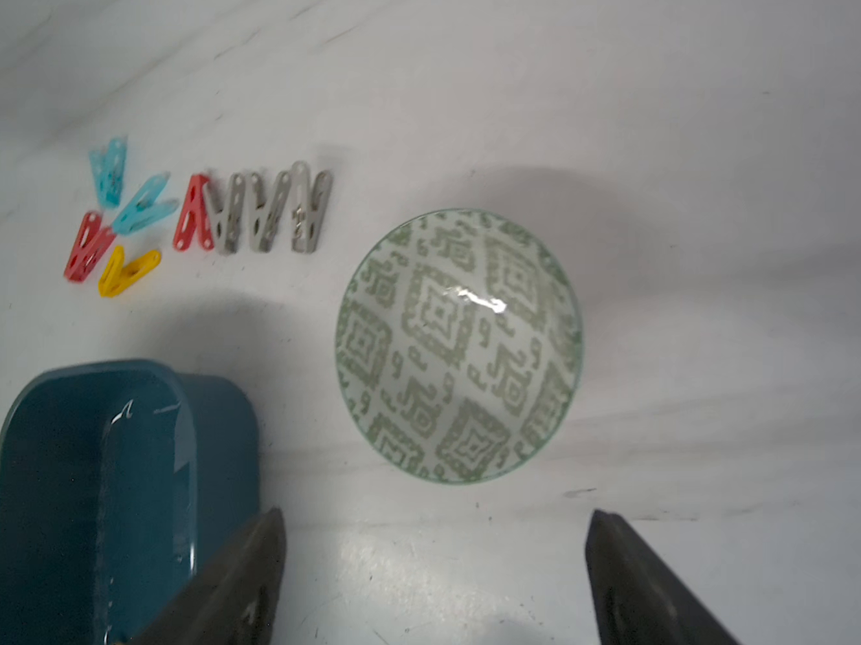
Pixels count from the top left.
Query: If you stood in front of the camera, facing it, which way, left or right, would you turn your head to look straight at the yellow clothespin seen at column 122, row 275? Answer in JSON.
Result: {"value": "right"}
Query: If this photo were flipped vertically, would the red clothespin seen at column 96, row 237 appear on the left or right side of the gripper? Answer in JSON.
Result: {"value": "left"}
